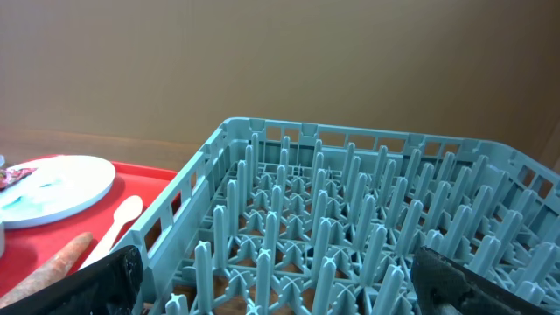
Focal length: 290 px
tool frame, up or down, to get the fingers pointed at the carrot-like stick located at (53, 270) Down.
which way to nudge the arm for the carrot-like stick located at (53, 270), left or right Left.
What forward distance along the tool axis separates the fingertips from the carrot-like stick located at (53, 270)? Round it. 5 in.
